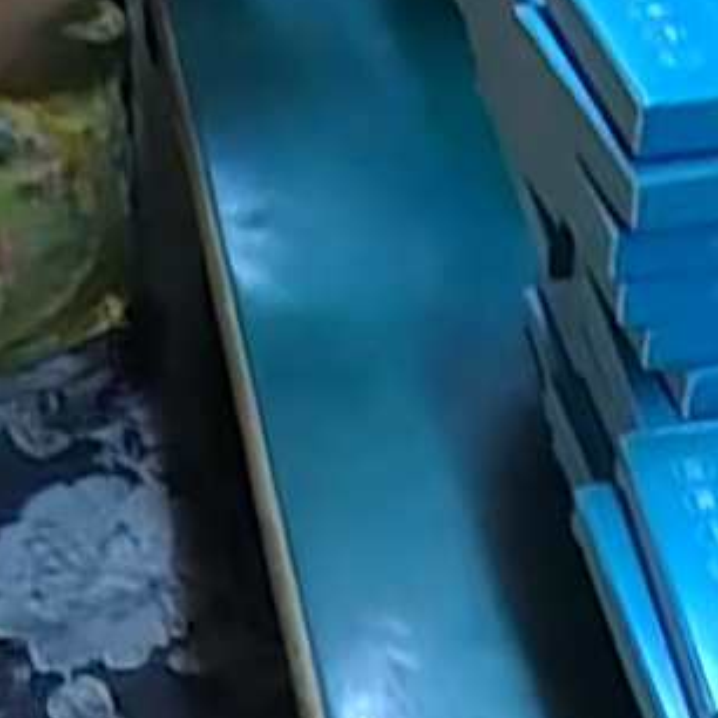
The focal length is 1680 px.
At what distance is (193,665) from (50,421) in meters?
0.12

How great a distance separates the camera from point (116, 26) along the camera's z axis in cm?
75.0

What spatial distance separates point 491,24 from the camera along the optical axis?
44.9cm

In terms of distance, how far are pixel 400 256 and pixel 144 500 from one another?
15.9cm

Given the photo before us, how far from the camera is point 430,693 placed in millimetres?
408

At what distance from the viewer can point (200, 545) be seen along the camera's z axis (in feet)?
2.14

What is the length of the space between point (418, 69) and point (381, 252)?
11.1 centimetres

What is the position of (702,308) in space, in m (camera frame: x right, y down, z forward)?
(0.070, -0.010, 0.340)

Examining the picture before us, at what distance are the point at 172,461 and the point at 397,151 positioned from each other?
16.4 centimetres

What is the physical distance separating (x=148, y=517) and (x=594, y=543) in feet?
1.12

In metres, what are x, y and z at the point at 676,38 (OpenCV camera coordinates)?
(0.062, -0.063, 0.324)

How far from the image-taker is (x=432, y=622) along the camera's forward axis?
0.44 m

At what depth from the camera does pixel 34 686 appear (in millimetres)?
639

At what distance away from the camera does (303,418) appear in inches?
20.44

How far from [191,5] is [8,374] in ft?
0.58

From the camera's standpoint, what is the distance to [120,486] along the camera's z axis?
67.8 cm

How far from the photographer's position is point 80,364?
28.70 inches

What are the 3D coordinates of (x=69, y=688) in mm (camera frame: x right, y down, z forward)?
(-106, 122, 635)
